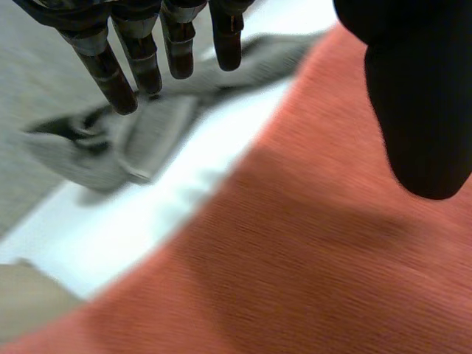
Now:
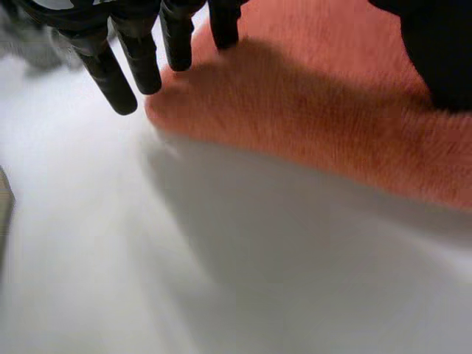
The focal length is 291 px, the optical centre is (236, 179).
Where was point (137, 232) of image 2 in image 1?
out of view
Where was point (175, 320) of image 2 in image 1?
out of view
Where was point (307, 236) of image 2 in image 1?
out of view
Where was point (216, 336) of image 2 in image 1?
out of view
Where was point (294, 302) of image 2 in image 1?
out of view
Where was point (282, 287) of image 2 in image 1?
out of view
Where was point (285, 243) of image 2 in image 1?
out of view
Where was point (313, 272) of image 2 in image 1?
out of view
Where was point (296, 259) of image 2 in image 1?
out of view
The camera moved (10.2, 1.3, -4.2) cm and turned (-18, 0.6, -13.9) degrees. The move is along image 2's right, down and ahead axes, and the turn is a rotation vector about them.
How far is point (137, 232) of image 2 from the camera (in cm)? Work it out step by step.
Same point in image 1: out of view, so can't triangulate
Depth by eye ≈ 17.8 cm
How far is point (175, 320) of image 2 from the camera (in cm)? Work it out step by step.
Same point in image 1: out of view, so can't triangulate
Depth by eye ≈ 14.6 cm
